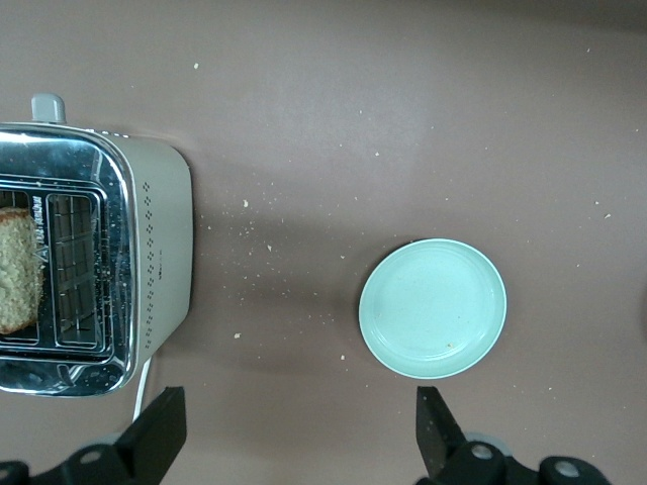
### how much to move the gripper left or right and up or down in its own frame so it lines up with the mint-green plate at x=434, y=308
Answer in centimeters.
15.8 cm right, 5.6 cm down.

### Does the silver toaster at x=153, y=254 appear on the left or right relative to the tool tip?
Left.

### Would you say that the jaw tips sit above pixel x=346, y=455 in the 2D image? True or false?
True.

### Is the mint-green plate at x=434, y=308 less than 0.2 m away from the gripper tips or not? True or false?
False.

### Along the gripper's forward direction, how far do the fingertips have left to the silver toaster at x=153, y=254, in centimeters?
21.7 cm.

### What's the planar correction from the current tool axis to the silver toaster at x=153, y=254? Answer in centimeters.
15.8 cm left, 3.6 cm up.

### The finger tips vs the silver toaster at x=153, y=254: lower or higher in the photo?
Lower.

